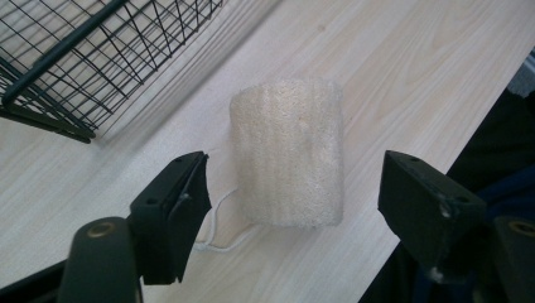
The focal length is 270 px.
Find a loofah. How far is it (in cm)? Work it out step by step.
Location: (284, 111)
Opposite edges: (286, 81), (286, 225)
Apparent size = 225 − 81 = 144 px
Actual size ≈ 7.2 cm
Distance = focal length × actual size / apparent size = 270 × 7.2 / 144 = 13.5 cm
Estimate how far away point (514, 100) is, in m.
0.306
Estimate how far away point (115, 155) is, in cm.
17.7
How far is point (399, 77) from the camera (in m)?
0.221
